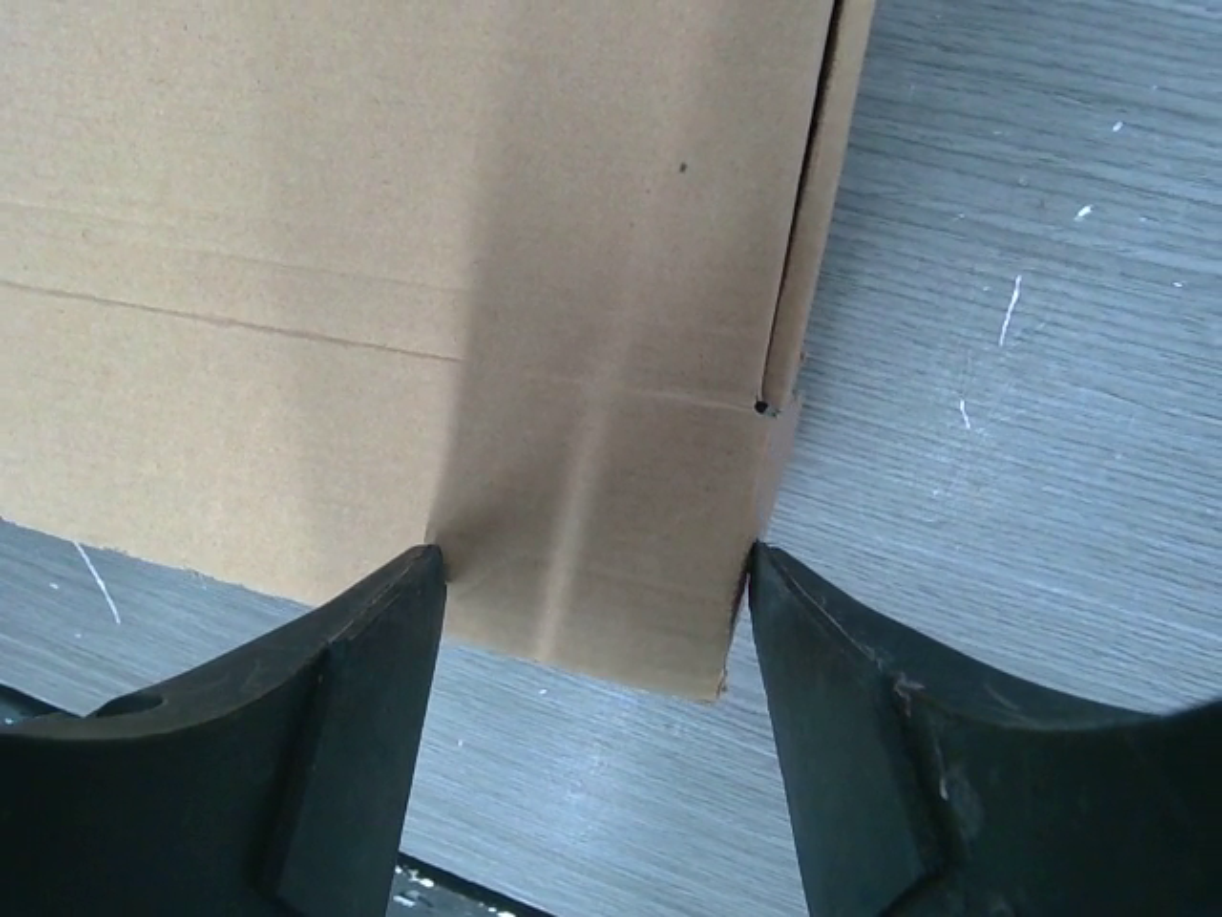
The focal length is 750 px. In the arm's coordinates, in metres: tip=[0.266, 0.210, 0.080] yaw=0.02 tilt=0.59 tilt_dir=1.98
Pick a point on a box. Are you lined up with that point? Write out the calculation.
Box: pixel (371, 277)
Where the gripper would land: (589, 557)
Offset right in the picture ≈ -0.040 m
Offset up in the picture ≈ 0.054 m
Picture right, in the arm's axes = (cos(yaw), sin(yaw)) = (cos(0.02), sin(0.02)) = (1.000, 0.020)
Picture up, in the arm's axes = (-sin(yaw), cos(yaw)) = (-0.020, 1.000)
Move = offset right × picture right + offset up × picture up = -0.040 × (1.000, 0.020) + 0.054 × (-0.020, 1.000) = (-0.041, 0.053) m
Target = tip + move = (0.266, 0.210) + (-0.041, 0.053) = (0.225, 0.263) m
Distance to move = √((-0.041)² + 0.053²) = 0.067 m
Lined up (within 0.02 m)? 0.067 ≥ 0.02, so no
